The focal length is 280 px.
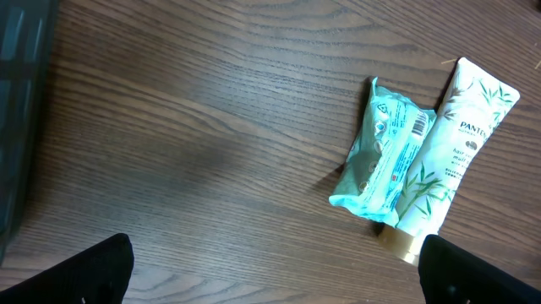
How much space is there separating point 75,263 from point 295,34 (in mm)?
223

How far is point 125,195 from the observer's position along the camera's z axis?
0.234 metres

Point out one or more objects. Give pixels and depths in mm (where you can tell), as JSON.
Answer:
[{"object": "white Pantene tube", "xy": [448, 152], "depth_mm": 267}, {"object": "teal packet", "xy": [385, 152], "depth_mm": 243}, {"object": "grey mesh basket", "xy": [21, 101]}]

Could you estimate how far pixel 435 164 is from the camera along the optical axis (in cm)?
26.6

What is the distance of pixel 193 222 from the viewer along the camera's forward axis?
0.830ft

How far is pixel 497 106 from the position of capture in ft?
0.928

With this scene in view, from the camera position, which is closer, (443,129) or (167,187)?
(167,187)

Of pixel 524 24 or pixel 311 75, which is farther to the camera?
pixel 524 24

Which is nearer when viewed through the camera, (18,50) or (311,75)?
(18,50)

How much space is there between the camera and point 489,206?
1.108 feet

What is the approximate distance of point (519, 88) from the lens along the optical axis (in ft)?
1.007

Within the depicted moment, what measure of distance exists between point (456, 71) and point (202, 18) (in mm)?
254

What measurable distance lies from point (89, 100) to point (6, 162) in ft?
0.218

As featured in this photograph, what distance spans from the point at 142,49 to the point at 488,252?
0.462 meters

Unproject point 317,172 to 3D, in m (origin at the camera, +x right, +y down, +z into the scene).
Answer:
(0.045, 0.019, 0.271)

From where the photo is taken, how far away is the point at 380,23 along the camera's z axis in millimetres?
252

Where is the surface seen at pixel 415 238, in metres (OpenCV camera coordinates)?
(0.142, 0.085, 0.270)

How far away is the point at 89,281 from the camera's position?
0.069 m
